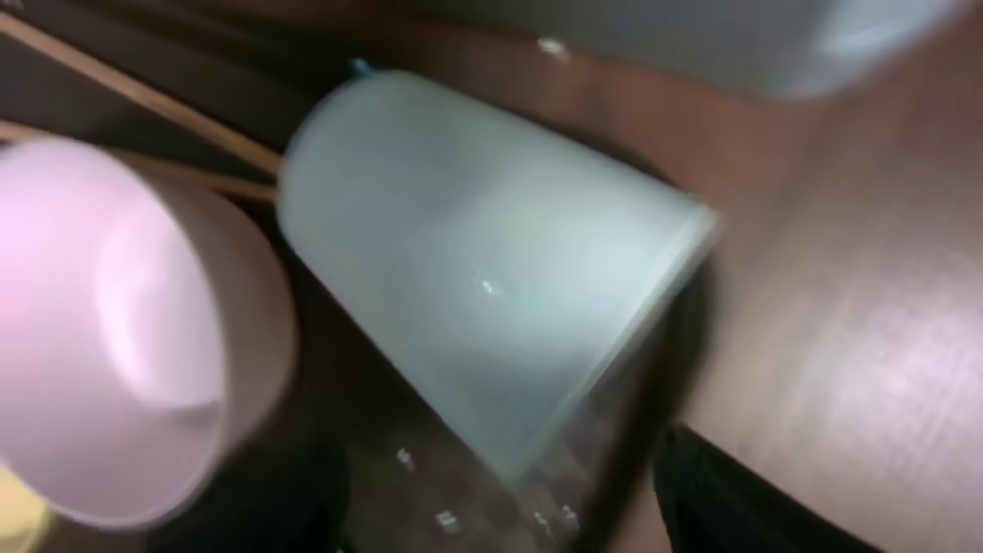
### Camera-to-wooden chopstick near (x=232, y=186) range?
around 18 cm

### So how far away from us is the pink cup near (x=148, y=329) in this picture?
around 20 cm

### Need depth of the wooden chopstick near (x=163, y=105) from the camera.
around 19 cm

